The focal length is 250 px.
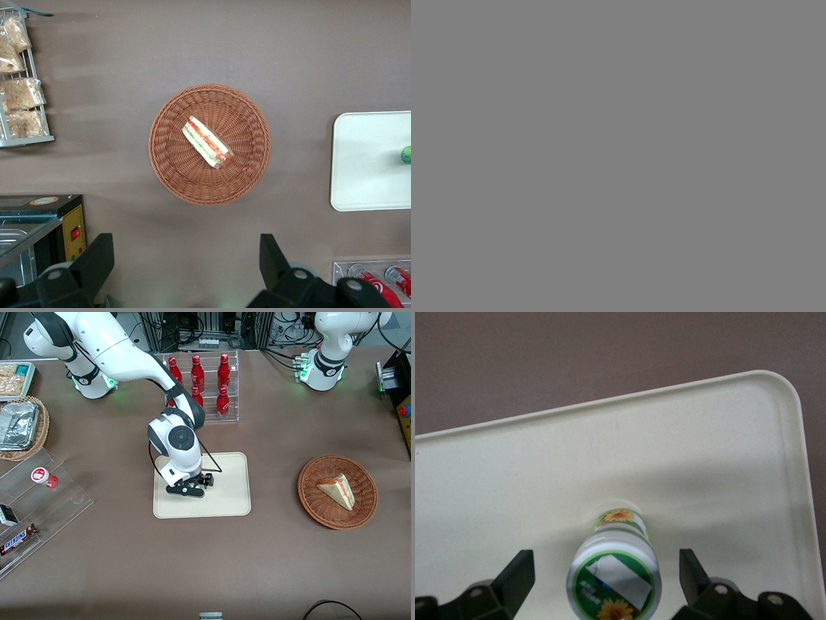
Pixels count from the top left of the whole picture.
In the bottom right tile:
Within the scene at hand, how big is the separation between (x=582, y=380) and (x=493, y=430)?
3.59 inches

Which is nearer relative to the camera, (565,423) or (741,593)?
(741,593)

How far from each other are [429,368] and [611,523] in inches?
8.44

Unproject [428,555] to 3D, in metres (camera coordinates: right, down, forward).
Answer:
(-0.184, 0.084, 0.232)

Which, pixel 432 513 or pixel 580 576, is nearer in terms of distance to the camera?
pixel 580 576

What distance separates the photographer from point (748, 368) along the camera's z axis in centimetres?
21.1

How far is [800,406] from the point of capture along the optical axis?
20.1 cm

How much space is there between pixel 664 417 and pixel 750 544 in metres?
0.137

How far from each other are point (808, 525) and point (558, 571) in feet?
0.740

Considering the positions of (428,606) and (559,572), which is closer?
(428,606)

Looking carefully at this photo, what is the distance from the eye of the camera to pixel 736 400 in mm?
211

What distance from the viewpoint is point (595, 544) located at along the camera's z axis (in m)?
0.137

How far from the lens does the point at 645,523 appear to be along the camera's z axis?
8.59 inches

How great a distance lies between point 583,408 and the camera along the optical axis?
215mm

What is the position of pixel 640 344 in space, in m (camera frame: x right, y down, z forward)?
(0.014, -0.106, 0.213)

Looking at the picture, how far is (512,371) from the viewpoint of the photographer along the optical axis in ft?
0.717

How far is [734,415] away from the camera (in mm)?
213
